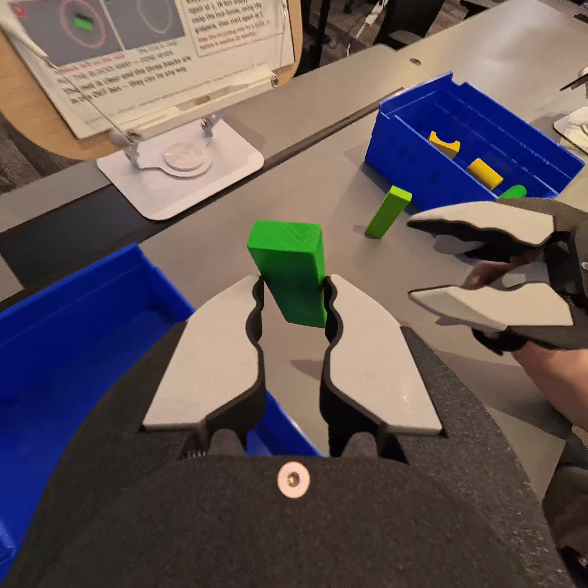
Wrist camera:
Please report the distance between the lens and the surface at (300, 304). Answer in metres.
Its depth is about 0.151 m.
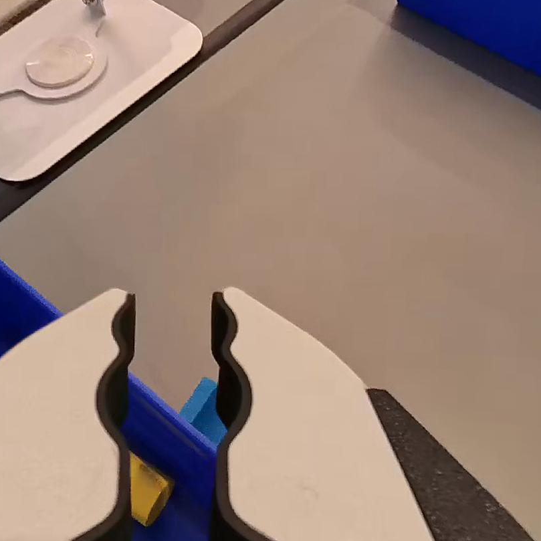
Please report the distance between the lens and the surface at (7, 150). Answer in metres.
Its depth is about 0.434 m.
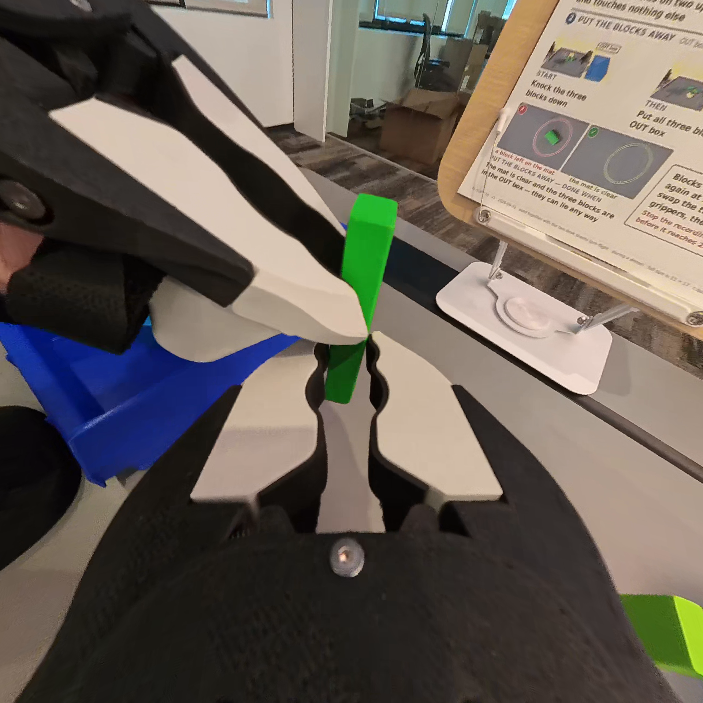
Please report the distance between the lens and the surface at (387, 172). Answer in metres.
Its depth is about 2.643 m.
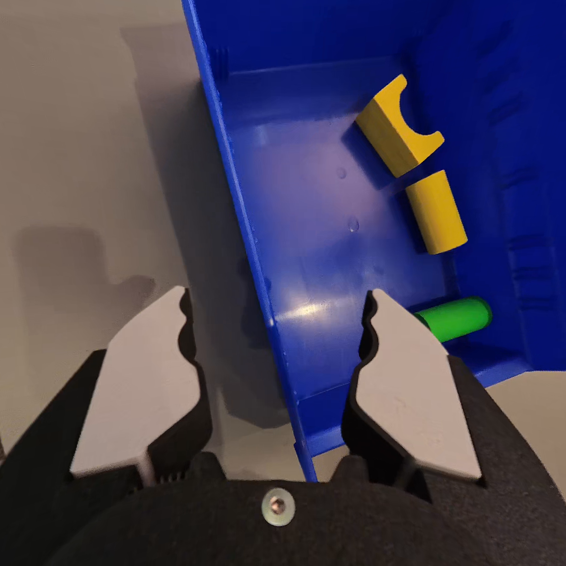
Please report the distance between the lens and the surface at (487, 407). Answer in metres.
Its depth is about 0.070 m.
